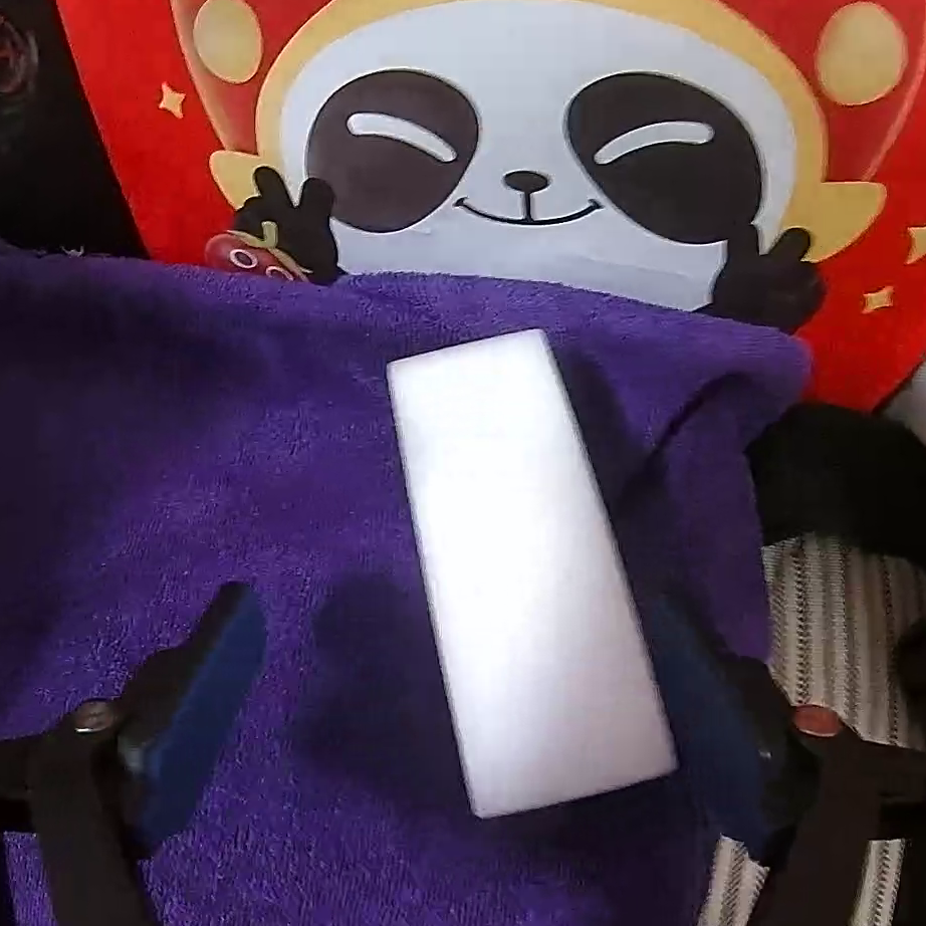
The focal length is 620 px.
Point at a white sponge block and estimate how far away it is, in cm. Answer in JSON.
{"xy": [556, 711], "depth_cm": 8.0}
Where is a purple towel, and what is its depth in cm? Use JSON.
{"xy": [155, 434], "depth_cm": 15.7}
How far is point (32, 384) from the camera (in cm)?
16.3
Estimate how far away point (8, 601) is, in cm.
13.1
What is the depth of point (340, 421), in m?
0.156
